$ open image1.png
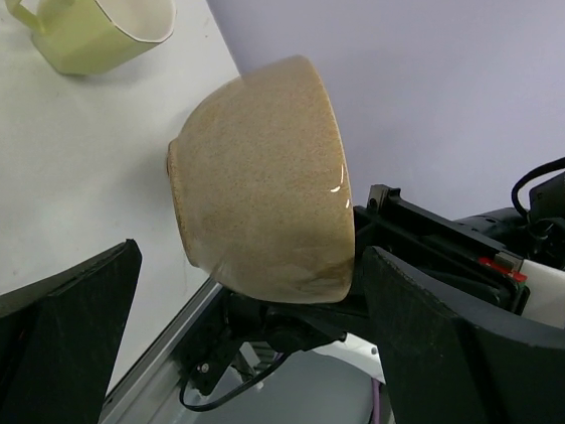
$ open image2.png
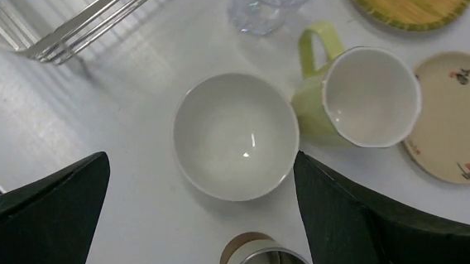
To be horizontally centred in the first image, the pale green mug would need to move right.
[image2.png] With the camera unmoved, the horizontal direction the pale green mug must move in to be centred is left.
